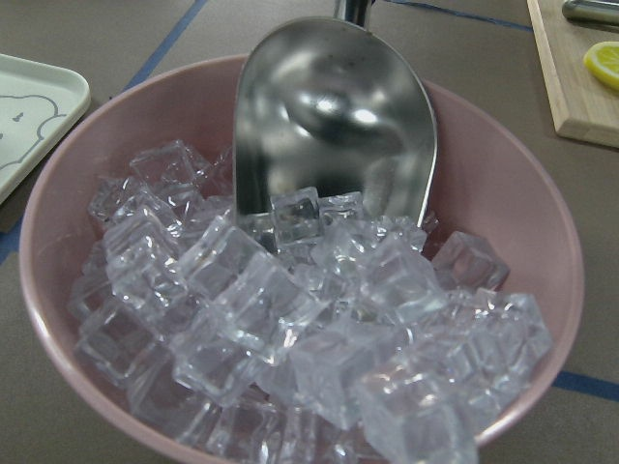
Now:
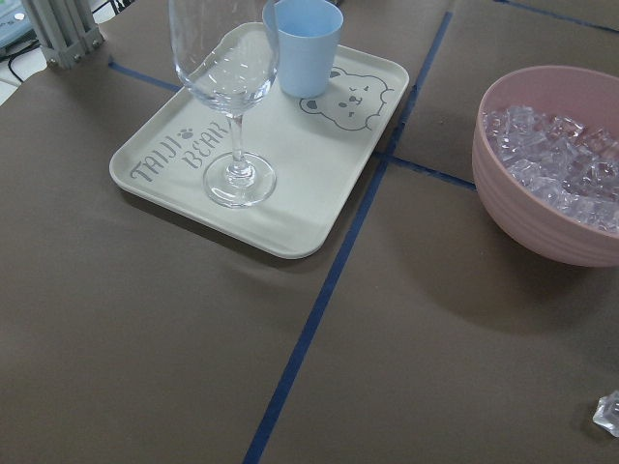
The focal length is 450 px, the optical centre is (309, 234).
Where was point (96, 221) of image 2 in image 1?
out of view
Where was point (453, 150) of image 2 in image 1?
hidden
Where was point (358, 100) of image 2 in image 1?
out of view
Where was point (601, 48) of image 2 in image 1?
[412, 31]
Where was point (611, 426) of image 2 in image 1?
out of view
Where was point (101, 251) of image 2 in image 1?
out of view
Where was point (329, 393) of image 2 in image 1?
out of view
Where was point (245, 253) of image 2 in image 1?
out of view
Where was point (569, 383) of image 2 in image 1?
out of view
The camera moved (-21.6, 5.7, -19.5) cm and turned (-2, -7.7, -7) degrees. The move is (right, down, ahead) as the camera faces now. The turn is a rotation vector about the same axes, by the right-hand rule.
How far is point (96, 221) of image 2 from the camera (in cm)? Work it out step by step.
In image 1: out of view, so can't triangulate
Estimated depth ~ 40.3 cm
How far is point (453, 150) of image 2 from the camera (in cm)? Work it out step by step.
In image 1: hidden, so can't triangulate
Estimated depth ~ 48.4 cm
